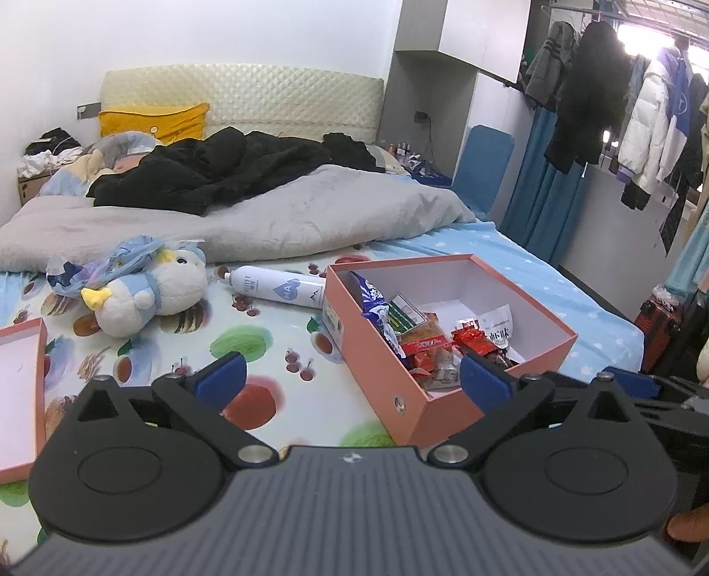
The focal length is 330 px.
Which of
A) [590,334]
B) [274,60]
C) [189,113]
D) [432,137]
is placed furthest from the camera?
[432,137]

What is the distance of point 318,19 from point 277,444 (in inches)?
88.11

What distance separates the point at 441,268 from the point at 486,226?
617 millimetres

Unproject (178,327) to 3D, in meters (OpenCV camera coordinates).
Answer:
(-0.305, 0.084, 0.515)

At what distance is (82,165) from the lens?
97.1 cm

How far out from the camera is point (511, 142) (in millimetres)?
1677

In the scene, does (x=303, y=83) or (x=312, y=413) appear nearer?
(x=312, y=413)

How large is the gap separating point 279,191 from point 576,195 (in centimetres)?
217.1

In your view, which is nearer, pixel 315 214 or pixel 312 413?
pixel 312 413

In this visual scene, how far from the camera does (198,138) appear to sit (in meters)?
1.56

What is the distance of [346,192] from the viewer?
0.97m

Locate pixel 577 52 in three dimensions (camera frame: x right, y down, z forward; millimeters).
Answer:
(1054, -1069, 1010)

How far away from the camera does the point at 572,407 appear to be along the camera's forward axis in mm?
75

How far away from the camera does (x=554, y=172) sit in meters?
2.08

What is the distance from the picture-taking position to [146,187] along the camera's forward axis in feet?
2.36

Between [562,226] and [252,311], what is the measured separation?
238.8 cm

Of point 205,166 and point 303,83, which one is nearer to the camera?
point 205,166

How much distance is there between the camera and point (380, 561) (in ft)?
0.11

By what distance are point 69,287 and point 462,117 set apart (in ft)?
7.25

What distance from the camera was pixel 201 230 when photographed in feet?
2.18

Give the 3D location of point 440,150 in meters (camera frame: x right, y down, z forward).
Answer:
(0.609, -0.903, 2.163)

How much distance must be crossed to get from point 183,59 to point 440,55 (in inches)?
60.48

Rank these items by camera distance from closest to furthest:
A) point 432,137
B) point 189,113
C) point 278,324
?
point 278,324, point 189,113, point 432,137
